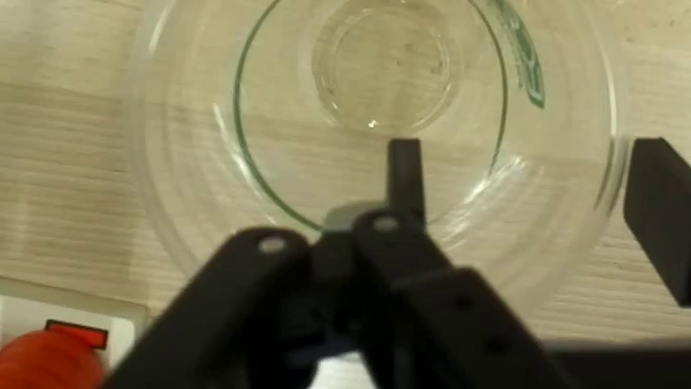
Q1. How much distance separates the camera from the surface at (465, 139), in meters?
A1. 0.24 m from the camera.

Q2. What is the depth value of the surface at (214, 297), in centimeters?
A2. Depth: 10 cm.

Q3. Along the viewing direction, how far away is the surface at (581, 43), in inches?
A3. Close to 9 in.

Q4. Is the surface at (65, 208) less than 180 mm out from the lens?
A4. No

